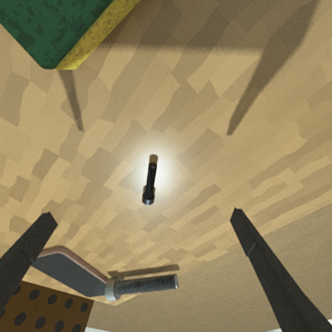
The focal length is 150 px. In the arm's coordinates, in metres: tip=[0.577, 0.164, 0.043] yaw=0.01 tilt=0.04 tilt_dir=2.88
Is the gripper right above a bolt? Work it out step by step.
Bolt: pixel (150, 184)
Spot straight below the gripper: (150, 174)
Error right in the picture: about 0.000 m
Error up in the picture: about -0.012 m
Picture right, in the arm's axes = (cos(yaw), sin(yaw)) = (cos(0.01), sin(0.01)) = (1.000, 0.010)
Picture up, in the arm's axes = (-sin(yaw), cos(yaw)) = (-0.010, 1.000)
Move = error right * picture right + error up * picture up = 0.000 * (1.000, 0.010) + (-0.012) * (-0.010, 1.000) = (0.000, -0.012) m
Goal = tip + move = (0.577, 0.164) + (0.000, -0.012) = (0.577, 0.152) m
Distance to move = sqrt(0.000^2 + (-0.012)^2) = 0.012 m
Lined up (within 0.02 m)? 0.012 < 0.02, so yes
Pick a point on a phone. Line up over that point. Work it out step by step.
Phone: pixel (71, 272)
Spot straight below the gripper: (150, 174)
Error right in the picture: about -0.132 m
Error up in the picture: about -0.189 m
Picture right, in the arm's axes = (cos(yaw), sin(yaw)) = (cos(0.01), sin(0.01)) = (1.000, 0.010)
Picture up, in the arm's axes = (-sin(yaw), cos(yaw)) = (-0.010, 1.000)
Move = error right * picture right + error up * picture up = -0.132 * (1.000, 0.010) + (-0.189) * (-0.010, 1.000) = (-0.130, -0.190) m
Goal = tip + move = (0.577, 0.164) + (-0.130, -0.190) = (0.447, -0.026) m
Distance to move = sqrt((-0.130)^2 + (-0.190)^2) = 0.230 m
Lined up before the move (within 0.02 m)? 0.230 >= 0.02, so no
